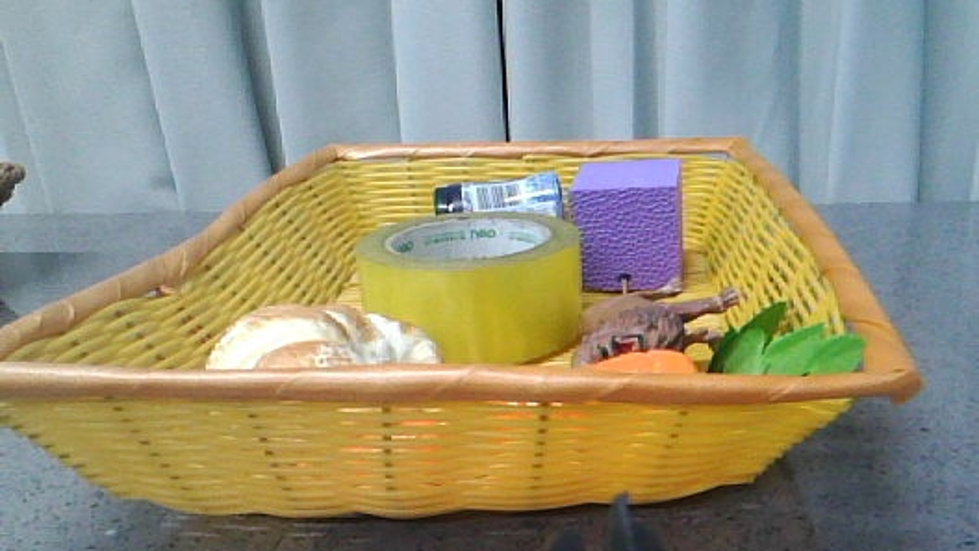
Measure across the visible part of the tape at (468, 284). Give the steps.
Physical size ≈ 10.3 cm
Edge pixels: (362, 288), (581, 288)
Apparent size = 581 − 362 = 219 px
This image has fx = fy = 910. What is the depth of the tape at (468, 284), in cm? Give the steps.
Depth = focal length × physical size / apparent size = 910 × 10.3 / 219 = 42.8 cm
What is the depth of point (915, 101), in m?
0.720
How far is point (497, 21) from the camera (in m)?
0.719
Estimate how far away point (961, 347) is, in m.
0.451
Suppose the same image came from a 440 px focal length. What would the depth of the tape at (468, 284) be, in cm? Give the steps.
Depth = focal length × physical size / apparent size = 440 × 10.3 / 219 = 20.7 cm
